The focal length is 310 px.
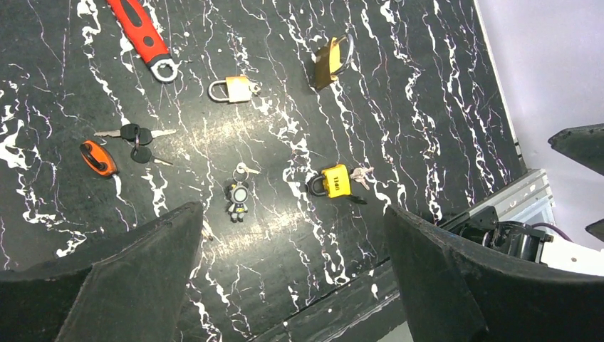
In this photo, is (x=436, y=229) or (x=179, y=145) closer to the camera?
(x=436, y=229)

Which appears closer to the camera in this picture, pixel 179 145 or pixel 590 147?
pixel 590 147

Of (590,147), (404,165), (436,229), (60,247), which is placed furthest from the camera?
(404,165)

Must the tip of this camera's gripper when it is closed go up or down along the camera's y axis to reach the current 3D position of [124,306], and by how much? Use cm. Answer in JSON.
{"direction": "down", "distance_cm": 1.8}

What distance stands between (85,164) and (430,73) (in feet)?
1.96

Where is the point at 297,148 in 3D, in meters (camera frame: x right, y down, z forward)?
(0.001, -0.040, 0.488)

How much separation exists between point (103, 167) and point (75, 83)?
0.408 ft

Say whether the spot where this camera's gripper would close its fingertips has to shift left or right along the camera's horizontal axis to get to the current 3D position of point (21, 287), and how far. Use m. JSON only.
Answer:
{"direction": "left", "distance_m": 0.045}

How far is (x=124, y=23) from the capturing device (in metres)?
0.39

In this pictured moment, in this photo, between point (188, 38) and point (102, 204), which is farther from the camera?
point (188, 38)

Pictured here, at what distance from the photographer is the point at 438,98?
60.4cm

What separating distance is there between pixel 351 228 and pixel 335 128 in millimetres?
170

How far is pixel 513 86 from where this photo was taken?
689 millimetres

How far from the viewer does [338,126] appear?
1.698ft

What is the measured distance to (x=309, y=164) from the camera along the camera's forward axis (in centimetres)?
49.6

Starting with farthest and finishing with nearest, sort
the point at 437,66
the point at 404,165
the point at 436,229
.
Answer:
the point at 437,66 > the point at 404,165 > the point at 436,229

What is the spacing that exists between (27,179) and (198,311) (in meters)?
0.27

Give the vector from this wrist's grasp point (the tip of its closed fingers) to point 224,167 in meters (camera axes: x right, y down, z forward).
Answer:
(-0.101, -0.028, 0.296)

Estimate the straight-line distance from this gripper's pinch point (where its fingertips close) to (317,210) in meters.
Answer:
0.35

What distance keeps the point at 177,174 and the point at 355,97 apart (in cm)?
31.6

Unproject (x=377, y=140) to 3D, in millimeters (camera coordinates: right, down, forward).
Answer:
(143, -60, 546)

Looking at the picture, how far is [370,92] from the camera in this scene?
0.54m

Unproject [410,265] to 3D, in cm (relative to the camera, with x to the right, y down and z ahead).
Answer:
(4.3, 3.4, 11.5)

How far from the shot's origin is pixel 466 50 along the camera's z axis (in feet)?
2.09

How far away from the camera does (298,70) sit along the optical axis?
494mm

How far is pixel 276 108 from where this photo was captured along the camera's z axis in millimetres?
478

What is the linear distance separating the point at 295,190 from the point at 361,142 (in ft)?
0.49
